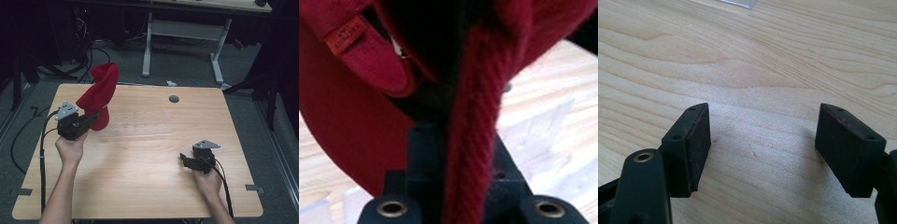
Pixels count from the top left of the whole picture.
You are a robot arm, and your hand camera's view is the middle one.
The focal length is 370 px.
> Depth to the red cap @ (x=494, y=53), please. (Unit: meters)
0.064 meters.
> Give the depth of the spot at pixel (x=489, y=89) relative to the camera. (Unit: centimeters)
6.6 centimeters.
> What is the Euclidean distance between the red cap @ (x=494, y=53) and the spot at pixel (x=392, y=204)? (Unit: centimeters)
3.6 centimeters.
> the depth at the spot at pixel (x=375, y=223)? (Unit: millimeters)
67 millimeters.
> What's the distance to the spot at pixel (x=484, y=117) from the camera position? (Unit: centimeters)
6.7 centimeters.
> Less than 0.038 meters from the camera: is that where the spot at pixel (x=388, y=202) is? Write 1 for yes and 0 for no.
0
